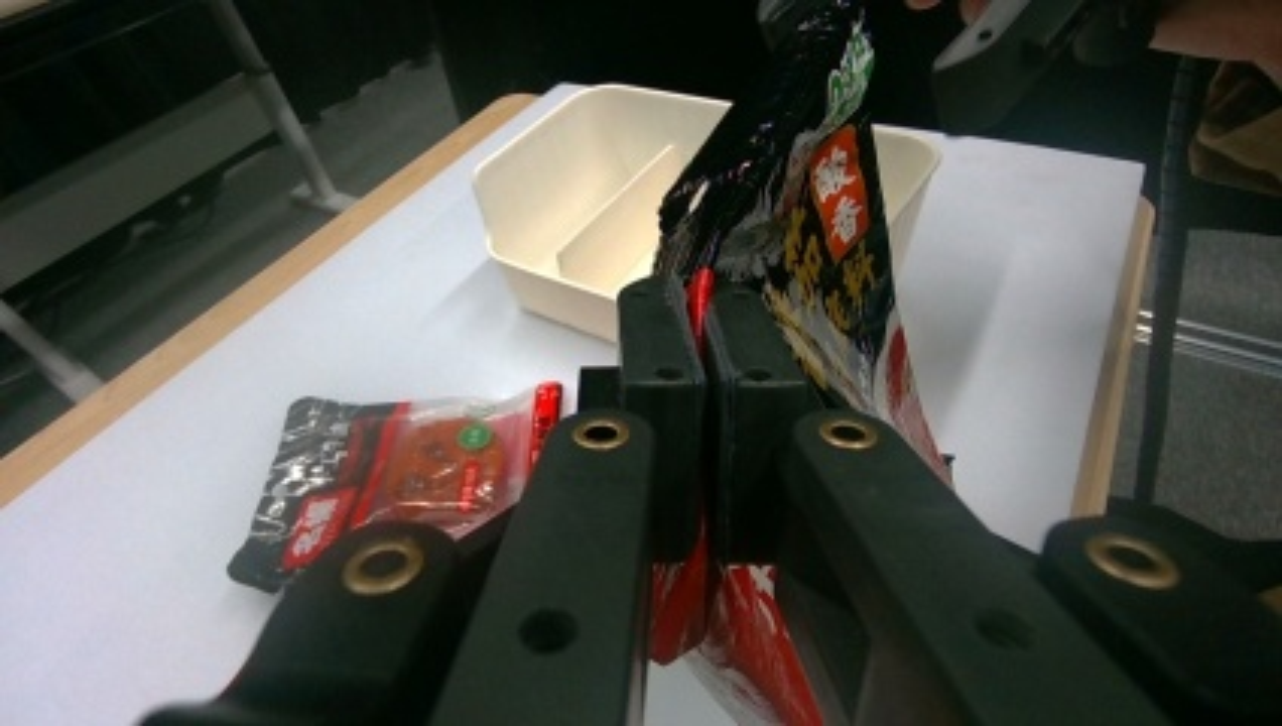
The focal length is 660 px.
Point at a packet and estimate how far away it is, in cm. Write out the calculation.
Pixel: (424, 461)
Endpoints: (261, 503), (557, 417)
Span in the image = sqrt((557 - 261)**2 + (503 - 417)**2) = 308 px
Real span ~ 15.6 cm
Depth = focal length * real span / span in the image = 660 * 15.6 / 308 = 33.4 cm
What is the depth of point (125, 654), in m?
0.299
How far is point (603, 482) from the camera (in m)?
0.068
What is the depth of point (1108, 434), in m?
0.320
